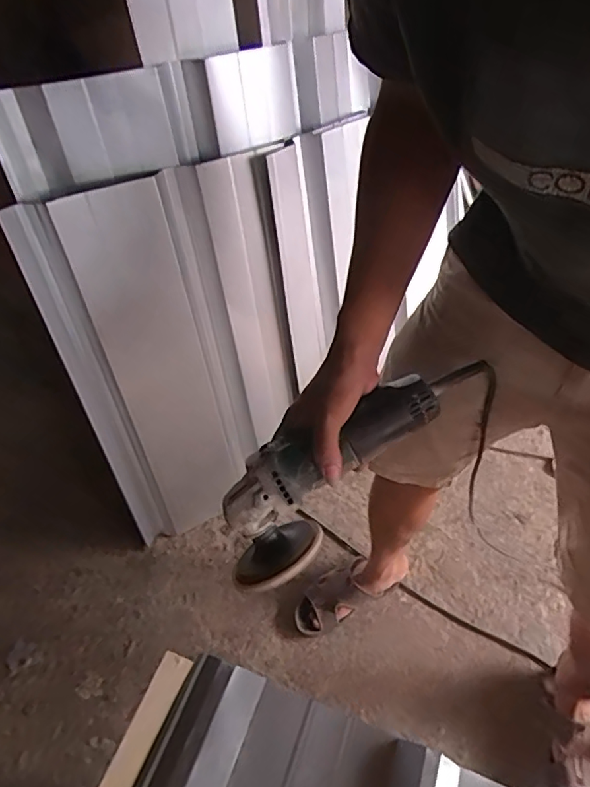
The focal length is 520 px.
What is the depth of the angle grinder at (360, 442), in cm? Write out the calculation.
Edges: (240, 535), (495, 372)
Actual size ≈ 30.9 cm
Size in the image = √((495 − 240)² + (535 − 372)²) = 303 px
Depth = focal length × actual size / size in the image = 520 × 30.9 / 303 = 53.0 cm
